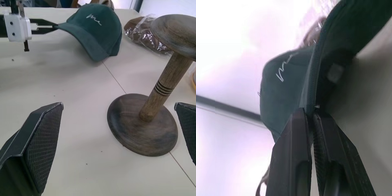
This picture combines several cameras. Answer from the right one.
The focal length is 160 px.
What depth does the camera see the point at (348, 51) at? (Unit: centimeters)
18.2 centimeters.
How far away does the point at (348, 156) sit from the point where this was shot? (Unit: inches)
2.5 inches.
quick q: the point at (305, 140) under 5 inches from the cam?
Yes.
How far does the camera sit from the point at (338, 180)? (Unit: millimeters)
60 millimeters.
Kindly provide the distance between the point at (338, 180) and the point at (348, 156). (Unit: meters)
0.010 meters.
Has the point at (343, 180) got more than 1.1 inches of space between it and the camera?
Yes.
